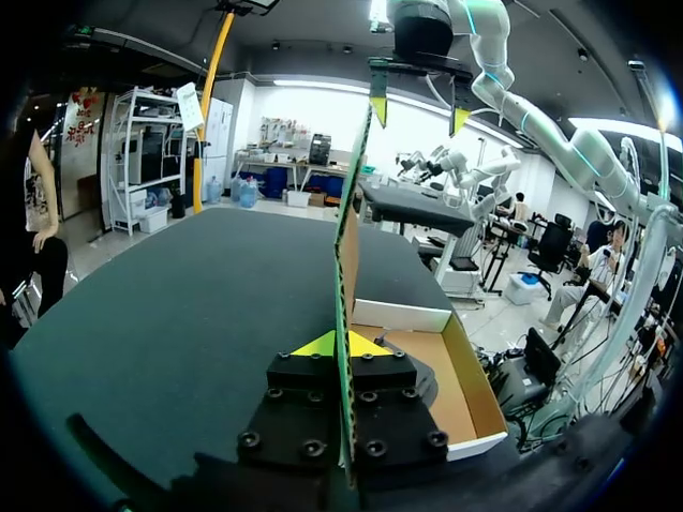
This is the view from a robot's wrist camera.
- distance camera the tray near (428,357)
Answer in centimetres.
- Around 24.5 cm.
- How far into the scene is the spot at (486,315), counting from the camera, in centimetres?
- Around 167.1 cm.
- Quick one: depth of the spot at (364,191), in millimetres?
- Around 1719 mm.
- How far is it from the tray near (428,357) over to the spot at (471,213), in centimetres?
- Around 184.9 cm.
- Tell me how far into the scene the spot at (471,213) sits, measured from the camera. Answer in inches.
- Around 67.3 in.
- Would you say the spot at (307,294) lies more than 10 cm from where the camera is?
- Yes.
